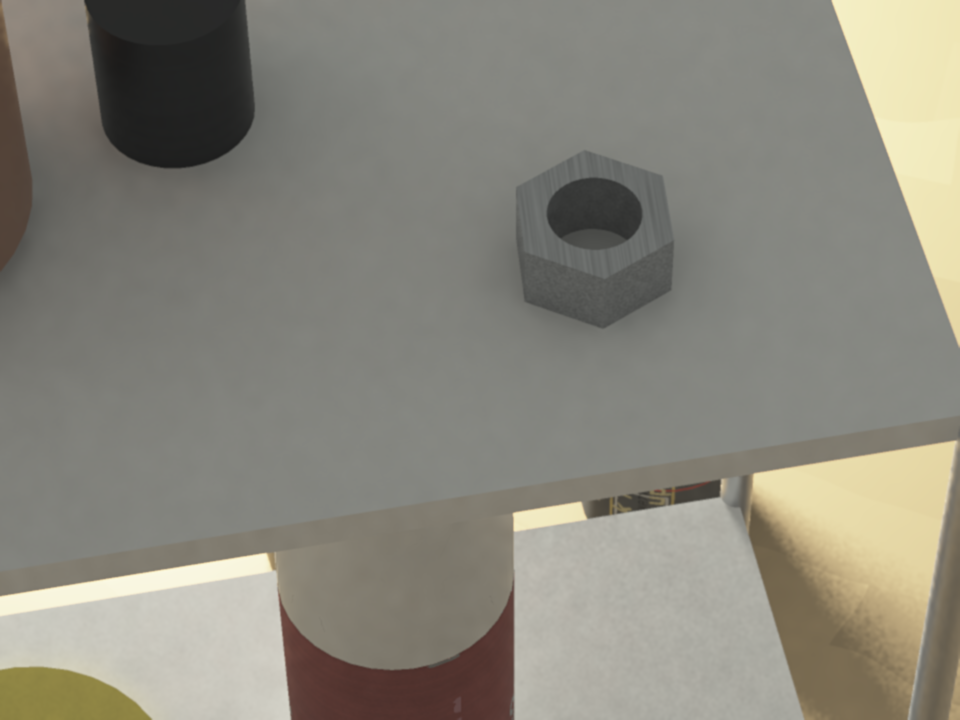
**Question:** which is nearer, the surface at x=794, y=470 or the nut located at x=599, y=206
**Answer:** the nut located at x=599, y=206

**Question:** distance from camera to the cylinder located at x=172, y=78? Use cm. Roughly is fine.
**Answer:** around 72 cm

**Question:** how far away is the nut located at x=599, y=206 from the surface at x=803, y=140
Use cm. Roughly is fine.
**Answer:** around 5 cm

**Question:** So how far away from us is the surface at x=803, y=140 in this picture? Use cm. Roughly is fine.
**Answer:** around 74 cm

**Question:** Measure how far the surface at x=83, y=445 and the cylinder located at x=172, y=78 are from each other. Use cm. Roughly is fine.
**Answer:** around 8 cm

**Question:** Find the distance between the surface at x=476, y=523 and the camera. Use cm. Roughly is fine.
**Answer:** around 80 cm

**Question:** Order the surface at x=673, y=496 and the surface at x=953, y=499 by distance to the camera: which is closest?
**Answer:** the surface at x=953, y=499

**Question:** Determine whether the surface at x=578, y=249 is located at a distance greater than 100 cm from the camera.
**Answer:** nope

